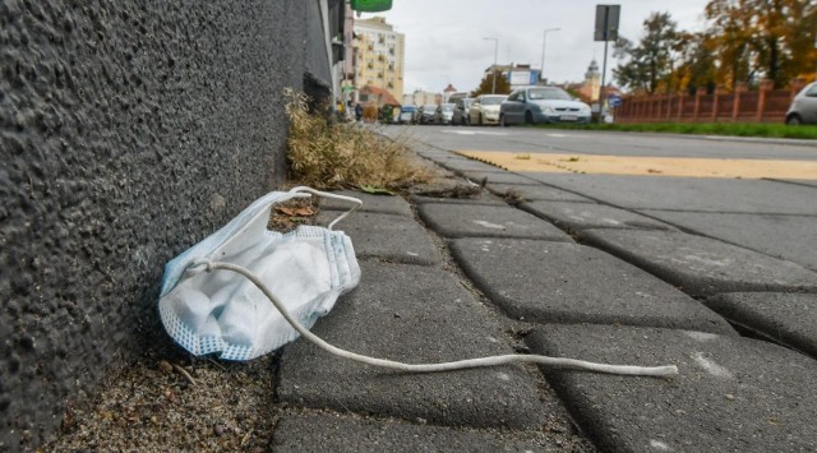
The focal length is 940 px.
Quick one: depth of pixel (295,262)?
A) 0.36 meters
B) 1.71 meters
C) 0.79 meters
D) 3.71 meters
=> C)
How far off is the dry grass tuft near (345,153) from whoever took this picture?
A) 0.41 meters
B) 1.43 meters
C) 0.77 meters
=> B)
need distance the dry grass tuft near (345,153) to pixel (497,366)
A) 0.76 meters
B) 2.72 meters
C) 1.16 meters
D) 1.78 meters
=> A)
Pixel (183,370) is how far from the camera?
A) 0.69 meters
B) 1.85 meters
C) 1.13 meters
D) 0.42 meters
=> A)
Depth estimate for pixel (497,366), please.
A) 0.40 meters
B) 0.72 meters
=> B)
